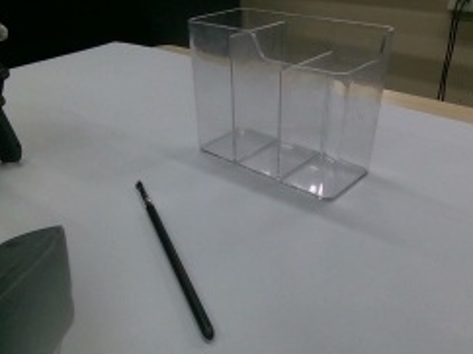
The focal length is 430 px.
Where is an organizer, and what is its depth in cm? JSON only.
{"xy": [288, 69], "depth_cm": 25.2}
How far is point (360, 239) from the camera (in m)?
0.249
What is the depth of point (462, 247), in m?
0.241
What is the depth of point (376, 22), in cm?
142.1
